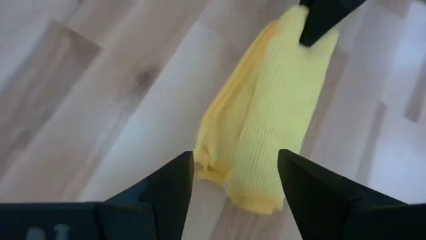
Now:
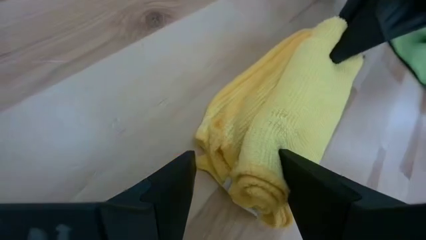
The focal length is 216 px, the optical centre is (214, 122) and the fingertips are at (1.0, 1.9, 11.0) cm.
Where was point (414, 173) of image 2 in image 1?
[422, 114]
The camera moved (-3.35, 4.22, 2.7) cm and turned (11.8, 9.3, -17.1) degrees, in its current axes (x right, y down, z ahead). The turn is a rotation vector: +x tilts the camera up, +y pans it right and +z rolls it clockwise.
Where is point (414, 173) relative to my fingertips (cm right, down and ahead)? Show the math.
In image 1: (422, 114)
Lens distortion: small
Without the rotation = (422, 114) rotated by (-11.8, -9.3, 17.1) degrees = (358, 208)
Parallax in x = 358 - 414 = -56 px
Pixels from centre = 358 - 214 = 144 px
Depth = (focal length * move right - pixels from centre * move ahead) / parallax = (216 * (-3.35) - 144 * 2.7) / (-56) = (-723.6 - 388.8) / (-56) = -1112.4 / (-56) = 19.9 cm
Right of the camera: about 18.6 cm
Down from the camera: about 4.7 cm
From the fingertips = (right, down, depth) - fingertips = (18.6, 4.7, 19.9) - (1.0, 1.9, 11.0) = (17.6, 2.8, 8.9) cm
Between the fingers? no
